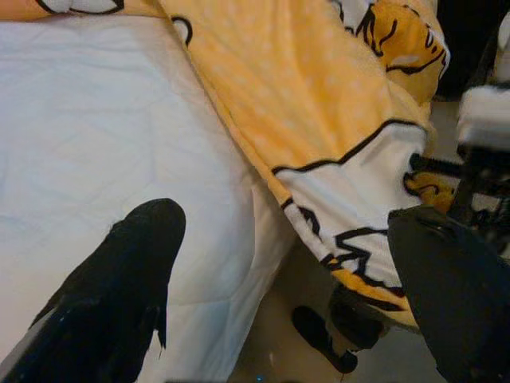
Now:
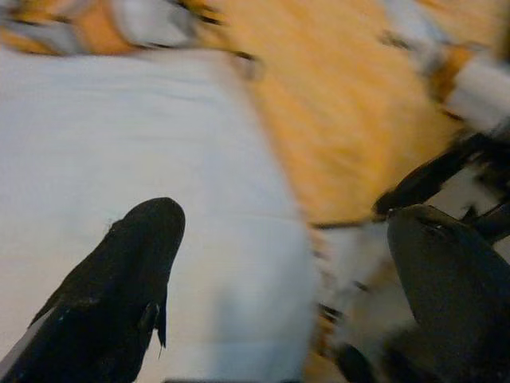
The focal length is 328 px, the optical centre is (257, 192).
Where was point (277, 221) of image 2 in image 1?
[218, 189]
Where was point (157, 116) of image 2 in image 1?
[85, 87]
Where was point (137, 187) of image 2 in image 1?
[66, 163]
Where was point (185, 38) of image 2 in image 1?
[113, 6]
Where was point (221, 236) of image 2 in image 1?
hidden
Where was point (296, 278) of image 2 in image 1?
[240, 244]
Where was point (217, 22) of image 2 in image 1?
out of view
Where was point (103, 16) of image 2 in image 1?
out of view
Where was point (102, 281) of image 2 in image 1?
on the gripper
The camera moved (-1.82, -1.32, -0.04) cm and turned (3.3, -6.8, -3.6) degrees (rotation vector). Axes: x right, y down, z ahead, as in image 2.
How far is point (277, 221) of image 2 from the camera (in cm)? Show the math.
Match in image 1: (218, 189)
Lens distortion: small
Corrected for the turn = (218, 189) rotated by (-3.3, 6.8, 3.6) degrees = (257, 207)
Disparity in x = 257 − 277 = -20 px
Pixels from centre = 257 − 257 = 0 px
Depth = (focal length × move right − pixels from centre × move ahead) ÷ disparity = (328 × (-1.82) − 0 × (-0.04)) ÷ (-20) = (-596.96 − 0) ÷ (-20) = -596.96 ÷ (-20) = 29.8 cm
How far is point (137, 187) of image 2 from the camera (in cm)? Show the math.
Match in image 1: (66, 163)
Lens distortion: small
Corrected for the turn = (66, 163) rotated by (-3.3, 6.8, 3.6) degrees = (117, 173)
Disparity in x = 117 − 137 = -20 px
Pixels from centre = 117 − 257 = -140 px
Depth = (focal length × move right − pixels from centre × move ahead) ÷ disparity = (328 × (-1.82) − (-140) × (-0.04)) ÷ (-20) = (-596.96 − 5.6) ÷ (-20) = -602.56 ÷ (-20) = 30.1 cm
